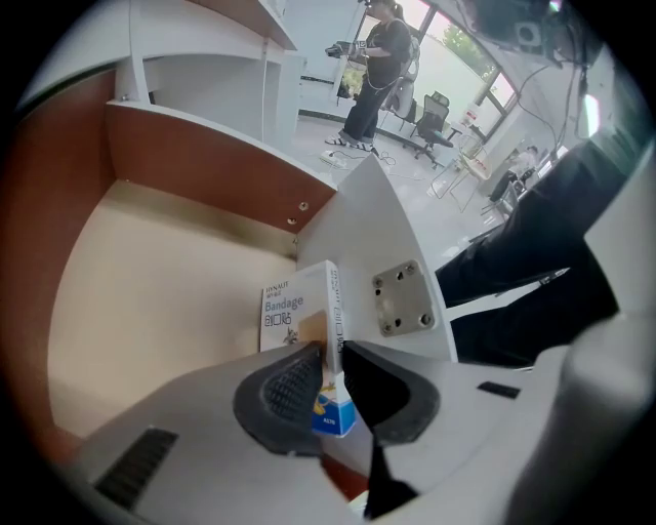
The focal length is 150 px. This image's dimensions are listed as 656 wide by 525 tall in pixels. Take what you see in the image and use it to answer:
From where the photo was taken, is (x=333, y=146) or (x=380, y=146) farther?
(x=380, y=146)

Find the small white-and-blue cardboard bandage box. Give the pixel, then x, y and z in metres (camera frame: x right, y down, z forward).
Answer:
(297, 312), at (-0.027, 0.042, 0.126)

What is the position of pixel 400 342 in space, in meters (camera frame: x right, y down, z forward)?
(0.039, 0.044, 0.075)

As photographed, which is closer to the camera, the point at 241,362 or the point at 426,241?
the point at 241,362

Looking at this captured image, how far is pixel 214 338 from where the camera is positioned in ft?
0.380

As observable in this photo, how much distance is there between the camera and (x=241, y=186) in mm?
143

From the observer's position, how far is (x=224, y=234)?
159 millimetres

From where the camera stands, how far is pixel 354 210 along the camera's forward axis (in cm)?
13.5

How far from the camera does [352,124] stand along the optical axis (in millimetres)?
1194

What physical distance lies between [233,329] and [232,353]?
0.076 feet

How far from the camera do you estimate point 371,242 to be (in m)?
0.111

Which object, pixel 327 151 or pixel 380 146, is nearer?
pixel 327 151

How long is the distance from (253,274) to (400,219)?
15.6cm

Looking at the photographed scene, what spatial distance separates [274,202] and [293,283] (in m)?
0.103

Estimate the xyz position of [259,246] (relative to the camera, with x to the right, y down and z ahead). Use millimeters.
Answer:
(-88, -20, 183)

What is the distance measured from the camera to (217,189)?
0.140 meters

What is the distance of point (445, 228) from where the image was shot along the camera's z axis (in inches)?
46.59

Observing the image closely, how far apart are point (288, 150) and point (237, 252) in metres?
1.342

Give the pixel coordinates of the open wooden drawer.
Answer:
(154,268)
